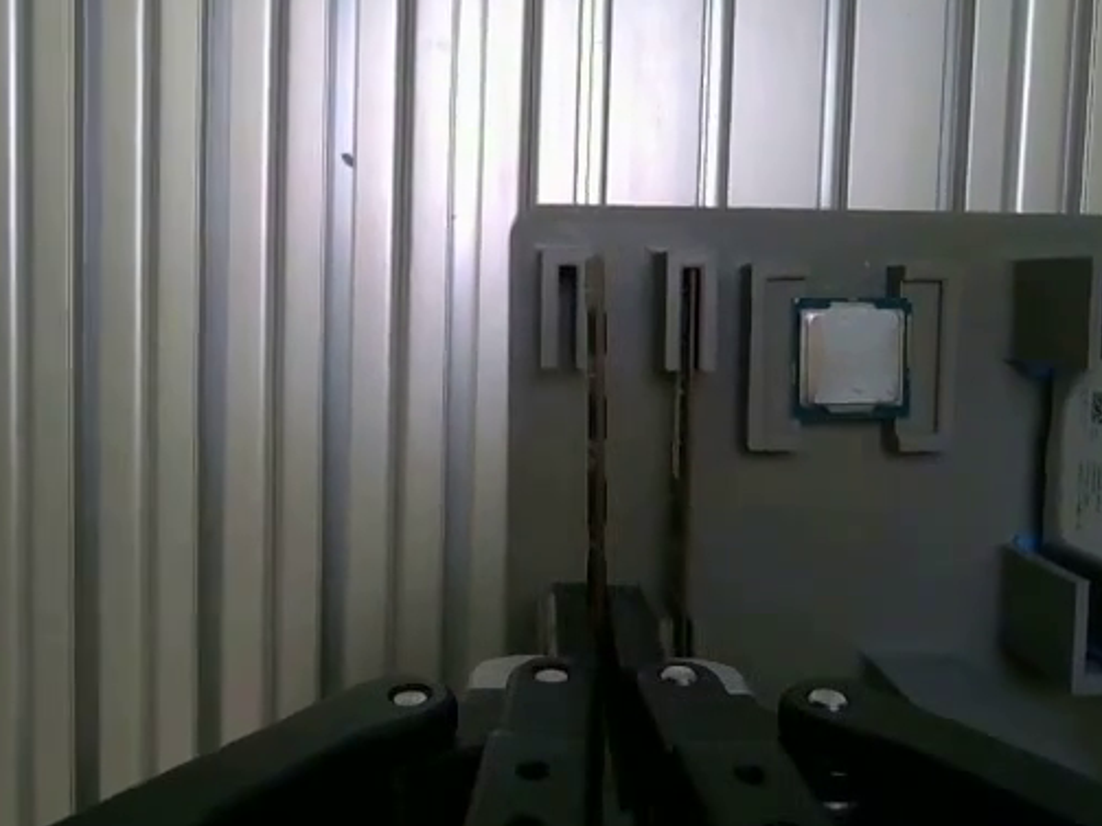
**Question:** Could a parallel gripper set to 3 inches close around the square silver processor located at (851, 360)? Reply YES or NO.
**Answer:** YES

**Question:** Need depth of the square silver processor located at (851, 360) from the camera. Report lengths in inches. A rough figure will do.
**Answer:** 10 inches

